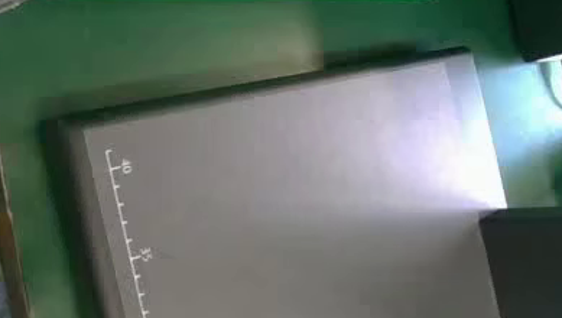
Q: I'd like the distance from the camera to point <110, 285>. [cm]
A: It's about 30.2 cm away.
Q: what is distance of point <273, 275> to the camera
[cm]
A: Depth: 35.4 cm.
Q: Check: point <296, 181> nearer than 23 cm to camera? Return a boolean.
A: false
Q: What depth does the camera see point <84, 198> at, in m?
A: Close to 0.300 m.
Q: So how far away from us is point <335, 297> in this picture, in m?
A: Point <335, 297> sits about 0.379 m away.
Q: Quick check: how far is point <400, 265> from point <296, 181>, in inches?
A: It comes to 4.0 in.
